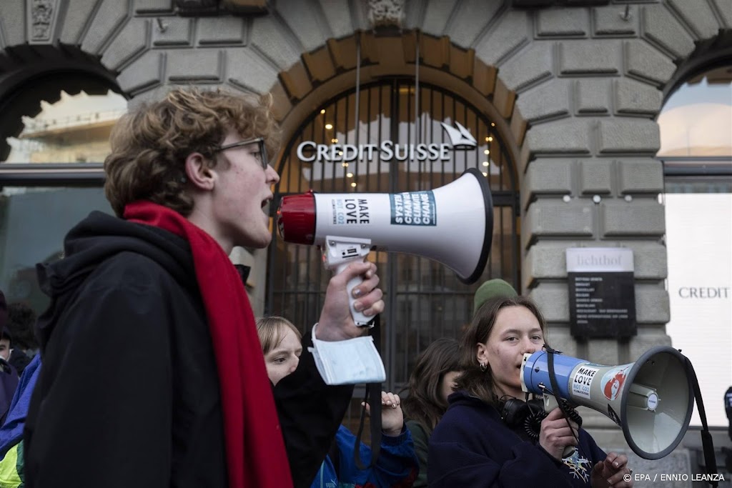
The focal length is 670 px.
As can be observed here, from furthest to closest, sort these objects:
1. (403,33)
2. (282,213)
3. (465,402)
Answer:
(403,33)
(465,402)
(282,213)

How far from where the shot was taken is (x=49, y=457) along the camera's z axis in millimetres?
1149

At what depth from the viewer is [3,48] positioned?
7.45 metres

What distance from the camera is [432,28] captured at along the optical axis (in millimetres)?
7012

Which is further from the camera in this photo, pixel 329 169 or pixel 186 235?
pixel 329 169

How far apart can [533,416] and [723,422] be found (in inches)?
199

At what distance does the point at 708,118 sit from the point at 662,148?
0.62 m

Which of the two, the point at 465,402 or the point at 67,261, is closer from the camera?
the point at 67,261

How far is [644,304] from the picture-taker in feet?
20.2

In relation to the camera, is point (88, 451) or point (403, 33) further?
point (403, 33)

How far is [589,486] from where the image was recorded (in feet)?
7.94

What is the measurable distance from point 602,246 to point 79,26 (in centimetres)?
588

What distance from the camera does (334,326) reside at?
178 centimetres

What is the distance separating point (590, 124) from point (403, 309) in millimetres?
2672

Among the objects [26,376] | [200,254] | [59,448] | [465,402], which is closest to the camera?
[59,448]

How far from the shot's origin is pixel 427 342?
716 cm

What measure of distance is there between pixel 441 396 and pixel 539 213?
3402 millimetres

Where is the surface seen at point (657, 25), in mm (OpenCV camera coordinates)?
(2885, -2167, 6672)

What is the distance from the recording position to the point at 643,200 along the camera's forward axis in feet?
20.9

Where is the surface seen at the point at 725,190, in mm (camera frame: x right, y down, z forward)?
(3776, -564, 7082)

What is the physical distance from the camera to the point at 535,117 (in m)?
6.64

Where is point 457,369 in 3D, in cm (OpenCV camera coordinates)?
(46, 63, 338)

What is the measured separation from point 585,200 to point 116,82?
5040 mm
